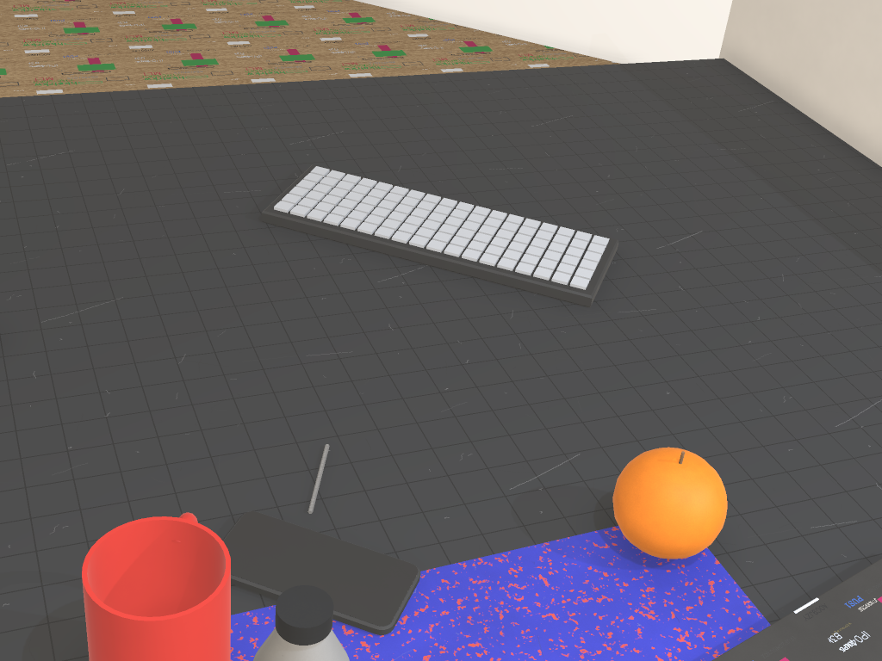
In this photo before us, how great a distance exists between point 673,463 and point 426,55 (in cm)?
331.9

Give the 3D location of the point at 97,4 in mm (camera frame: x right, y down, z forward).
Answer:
(-1169, -1110, 4122)

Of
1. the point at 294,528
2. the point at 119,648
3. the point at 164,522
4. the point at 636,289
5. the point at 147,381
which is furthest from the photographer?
the point at 636,289

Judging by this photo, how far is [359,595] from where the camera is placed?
83.6 cm

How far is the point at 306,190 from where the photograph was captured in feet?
4.30

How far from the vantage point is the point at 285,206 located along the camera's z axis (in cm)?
127.4

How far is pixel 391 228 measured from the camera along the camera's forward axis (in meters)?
1.26

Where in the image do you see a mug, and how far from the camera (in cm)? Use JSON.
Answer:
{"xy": [155, 586], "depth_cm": 77.0}

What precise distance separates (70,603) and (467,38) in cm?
361.8

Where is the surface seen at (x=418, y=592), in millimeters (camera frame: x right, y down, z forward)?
(-16, 185, 855)

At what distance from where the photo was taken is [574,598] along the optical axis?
0.87 metres

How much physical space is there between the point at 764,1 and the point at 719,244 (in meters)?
0.57

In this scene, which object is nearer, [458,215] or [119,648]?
[119,648]

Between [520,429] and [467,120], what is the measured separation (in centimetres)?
63.6

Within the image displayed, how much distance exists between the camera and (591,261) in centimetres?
124.3

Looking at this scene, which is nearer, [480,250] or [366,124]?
[480,250]

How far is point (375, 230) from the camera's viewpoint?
1.26m

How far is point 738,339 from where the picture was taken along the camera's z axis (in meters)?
1.18
